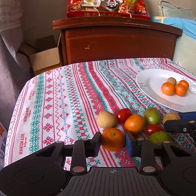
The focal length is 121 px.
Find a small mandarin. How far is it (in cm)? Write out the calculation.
Pixel: (113, 139)
Opposite edges: (113, 151), (113, 127)
Span in the image = 151 - 127 = 24 px
Physical span ≈ 3.0 cm
Distance from the camera = focal length × physical span / span in the image = 121 × 3.0 / 24 = 15.1 cm
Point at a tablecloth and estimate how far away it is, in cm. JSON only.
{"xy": [62, 107], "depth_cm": 22.1}
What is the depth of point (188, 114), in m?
0.165
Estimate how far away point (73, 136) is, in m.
0.167
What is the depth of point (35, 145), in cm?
14.7
